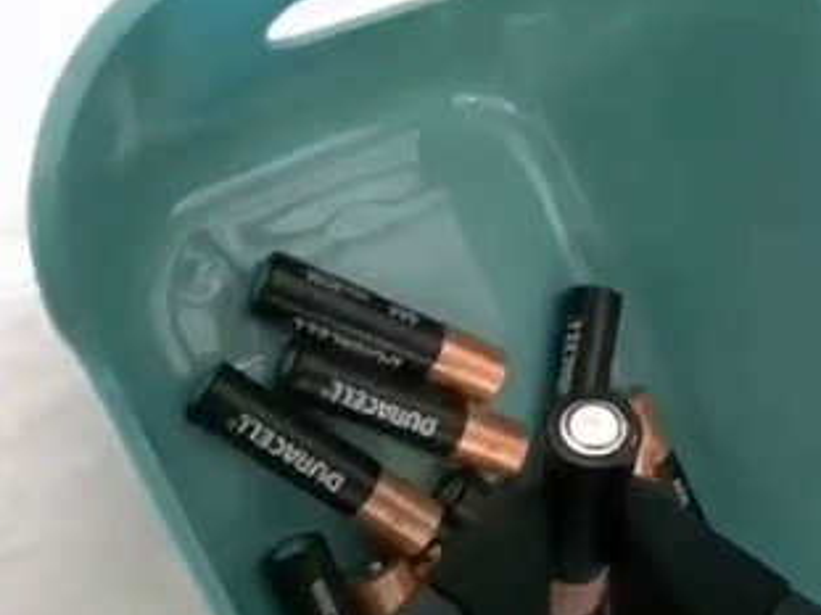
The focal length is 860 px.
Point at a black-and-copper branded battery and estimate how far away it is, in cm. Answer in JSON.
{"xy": [347, 318], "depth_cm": 13.0}
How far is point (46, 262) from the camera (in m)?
0.073
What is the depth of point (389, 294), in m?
0.141
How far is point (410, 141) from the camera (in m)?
0.140
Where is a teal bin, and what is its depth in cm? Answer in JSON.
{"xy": [595, 120], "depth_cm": 14.6}
